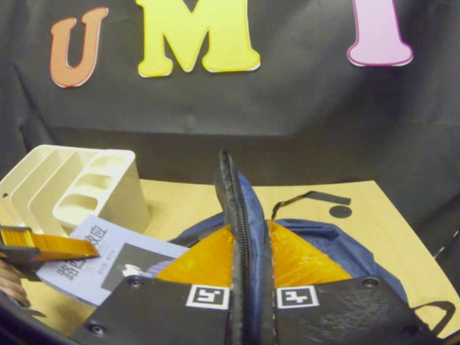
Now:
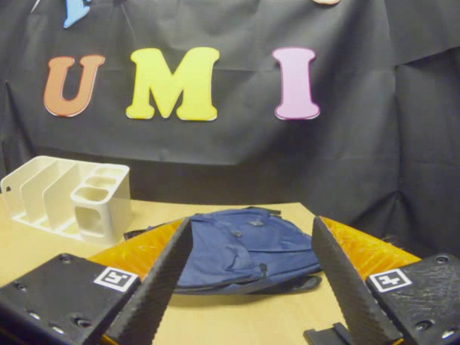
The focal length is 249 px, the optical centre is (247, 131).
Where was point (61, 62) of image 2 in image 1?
[63, 25]
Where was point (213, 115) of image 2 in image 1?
[255, 63]
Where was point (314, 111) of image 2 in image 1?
[405, 54]
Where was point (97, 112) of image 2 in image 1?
[105, 75]
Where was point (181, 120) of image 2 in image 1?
[210, 73]
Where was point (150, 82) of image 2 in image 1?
[163, 27]
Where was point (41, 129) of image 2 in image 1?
[51, 106]
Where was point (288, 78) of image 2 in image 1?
[362, 7]
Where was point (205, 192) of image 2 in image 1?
[250, 173]
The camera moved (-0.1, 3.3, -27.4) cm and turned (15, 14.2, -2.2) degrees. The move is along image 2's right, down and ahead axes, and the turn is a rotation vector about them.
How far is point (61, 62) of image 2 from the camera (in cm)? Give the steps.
In image 1: (63, 25)
Lens distortion: too large to triangulate
Depth by eye: about 83.3 cm
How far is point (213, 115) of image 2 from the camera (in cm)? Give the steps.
In image 1: (255, 63)
Lens distortion: too large to triangulate
Depth by eye: about 87.0 cm
